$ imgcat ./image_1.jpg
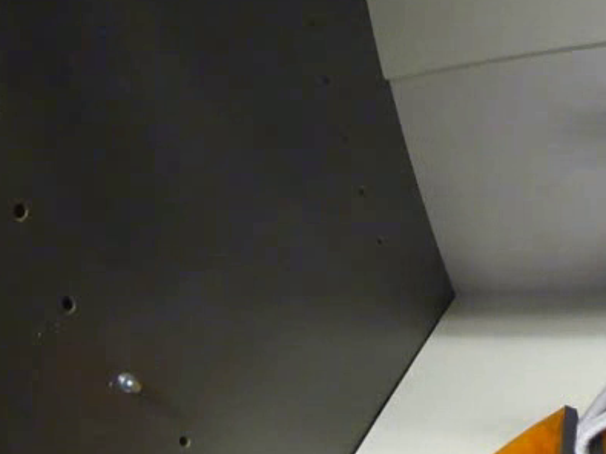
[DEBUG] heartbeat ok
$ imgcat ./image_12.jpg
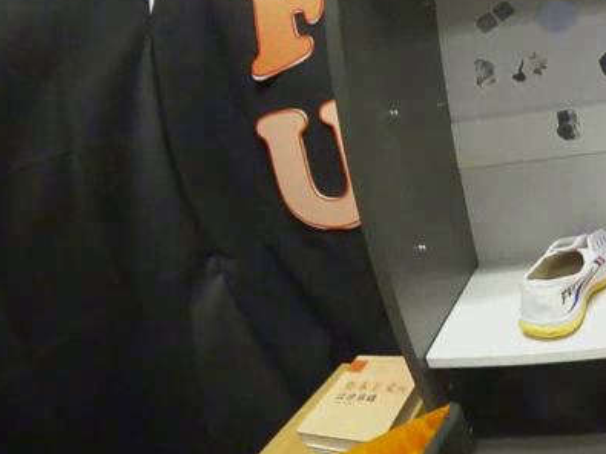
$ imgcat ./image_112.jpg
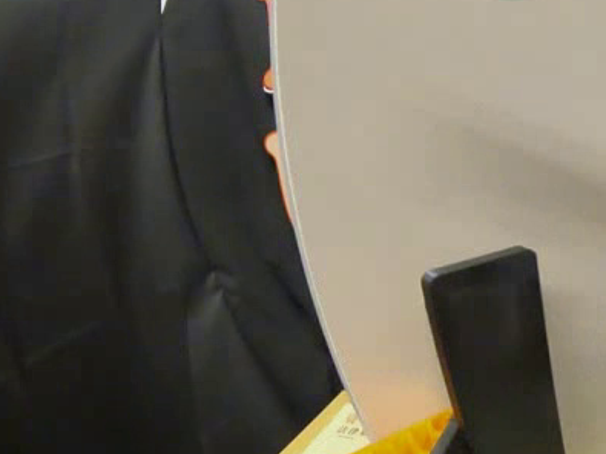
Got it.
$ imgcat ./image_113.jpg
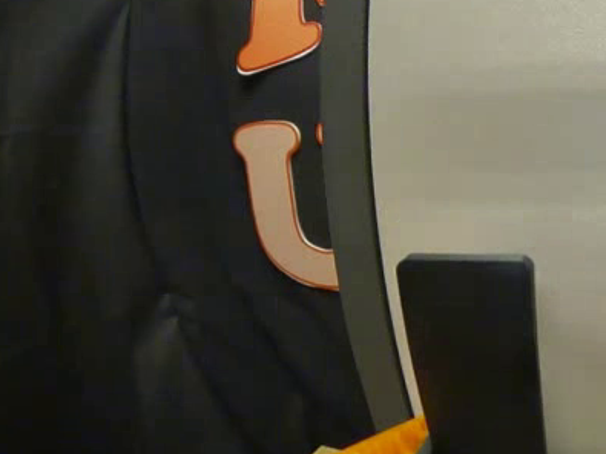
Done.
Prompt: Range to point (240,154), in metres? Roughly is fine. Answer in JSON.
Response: {"value_m": 0.91}

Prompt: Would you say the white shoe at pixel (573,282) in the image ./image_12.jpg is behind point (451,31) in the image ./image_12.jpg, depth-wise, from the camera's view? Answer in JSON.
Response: {"value": false}

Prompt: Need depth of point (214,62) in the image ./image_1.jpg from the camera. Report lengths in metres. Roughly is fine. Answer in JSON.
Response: {"value_m": 0.19}

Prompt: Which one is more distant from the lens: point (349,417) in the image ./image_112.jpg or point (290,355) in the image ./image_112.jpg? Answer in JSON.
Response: {"value": "point (290,355) in the image ./image_112.jpg"}

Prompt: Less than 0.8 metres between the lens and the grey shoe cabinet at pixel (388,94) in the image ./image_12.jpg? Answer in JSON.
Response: {"value": true}

